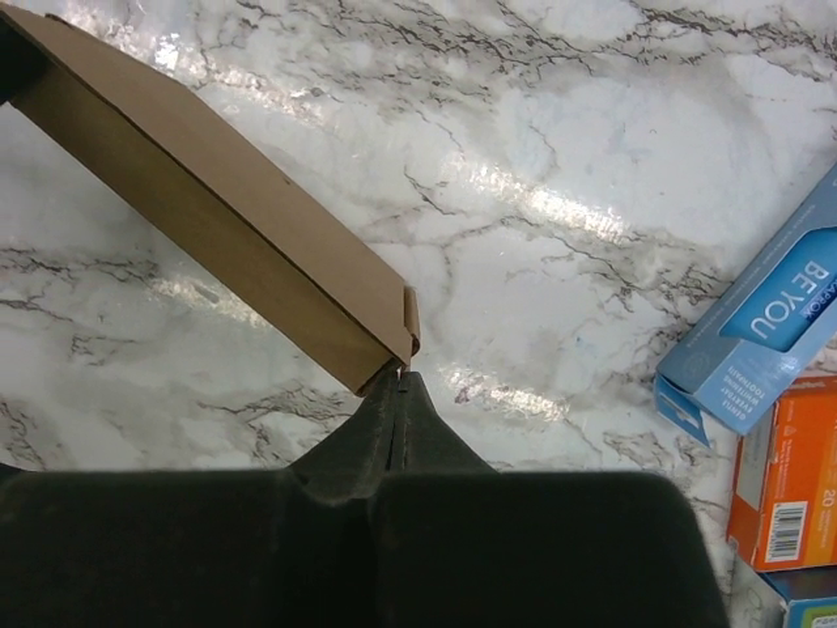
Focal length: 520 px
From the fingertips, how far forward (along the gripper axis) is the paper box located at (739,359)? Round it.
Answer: The paper box located at (739,359) is 5 centimetres ahead.
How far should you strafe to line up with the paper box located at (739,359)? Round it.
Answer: Roughly 15 centimetres to the right.
